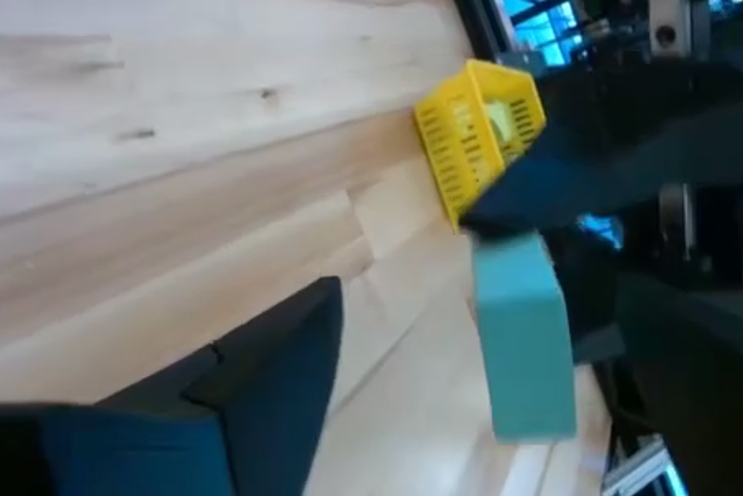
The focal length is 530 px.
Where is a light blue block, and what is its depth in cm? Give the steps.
Position in the image: (522, 322)
Edge pixels: (481, 346), (567, 334)
Size in the image = √((567 - 481)² + (346 - 334)²) = 87 px
Physical size ≈ 1.6 cm
Distance from the camera = focal length × physical size / size in the image = 530 × 1.6 / 87 = 9.7 cm
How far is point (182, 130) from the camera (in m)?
0.211
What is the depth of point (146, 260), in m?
0.182
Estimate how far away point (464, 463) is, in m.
0.319
